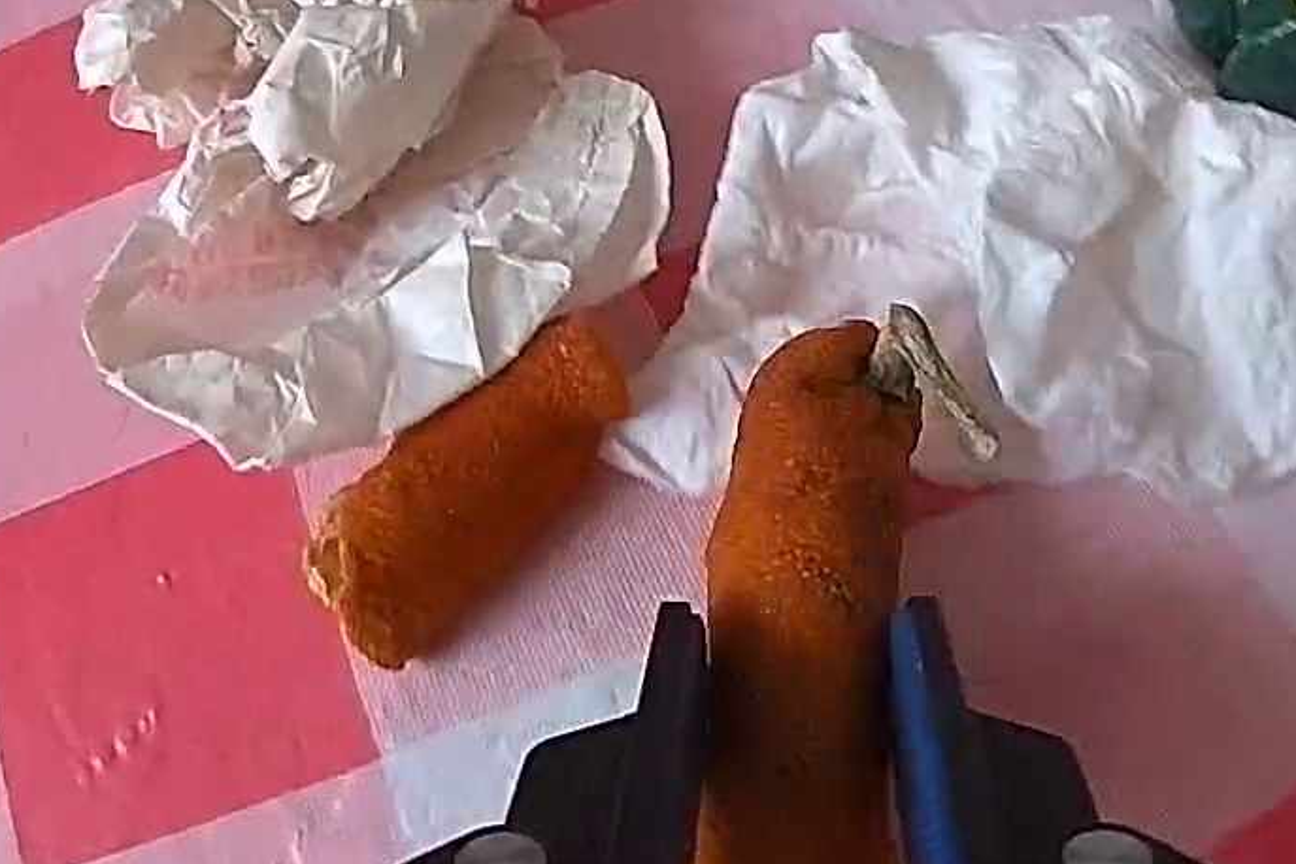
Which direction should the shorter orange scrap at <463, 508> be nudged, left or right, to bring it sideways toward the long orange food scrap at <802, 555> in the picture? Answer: right
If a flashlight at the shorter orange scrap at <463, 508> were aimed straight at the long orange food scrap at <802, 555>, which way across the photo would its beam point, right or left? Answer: right
